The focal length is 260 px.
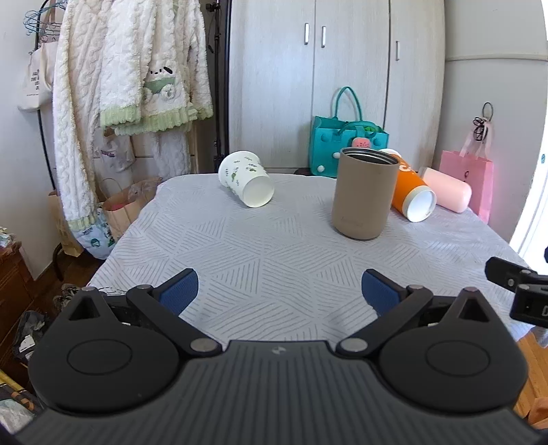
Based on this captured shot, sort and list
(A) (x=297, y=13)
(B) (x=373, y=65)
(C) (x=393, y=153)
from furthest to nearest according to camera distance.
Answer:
(B) (x=373, y=65) > (A) (x=297, y=13) > (C) (x=393, y=153)

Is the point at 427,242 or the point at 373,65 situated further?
the point at 373,65

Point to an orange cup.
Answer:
(411, 195)

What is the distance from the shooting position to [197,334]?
64 millimetres

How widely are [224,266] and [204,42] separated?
0.92 meters

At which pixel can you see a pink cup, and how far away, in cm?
[445, 189], 40.0 cm

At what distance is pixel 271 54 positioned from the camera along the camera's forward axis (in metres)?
0.90

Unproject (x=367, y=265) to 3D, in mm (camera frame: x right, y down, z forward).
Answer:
(101, 61, 269)

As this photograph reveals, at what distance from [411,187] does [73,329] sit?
15.99 inches

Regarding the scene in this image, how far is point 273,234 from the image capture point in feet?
1.04

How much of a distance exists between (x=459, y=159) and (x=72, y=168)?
58.17 inches

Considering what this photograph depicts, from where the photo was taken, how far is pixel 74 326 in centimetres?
5.3

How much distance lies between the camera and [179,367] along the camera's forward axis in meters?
0.05

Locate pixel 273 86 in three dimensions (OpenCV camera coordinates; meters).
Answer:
(-0.018, -0.508, 0.960)

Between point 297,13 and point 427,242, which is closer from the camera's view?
point 427,242

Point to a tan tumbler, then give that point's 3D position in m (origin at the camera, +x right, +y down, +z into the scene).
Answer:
[364, 193], at (0.100, -0.019, 0.284)

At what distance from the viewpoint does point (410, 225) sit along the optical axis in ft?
1.15

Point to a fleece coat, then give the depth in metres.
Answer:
[130,86], 0.511 metres

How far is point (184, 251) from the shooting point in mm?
276

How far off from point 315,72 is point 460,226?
0.86 m

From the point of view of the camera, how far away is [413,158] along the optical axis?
1170mm
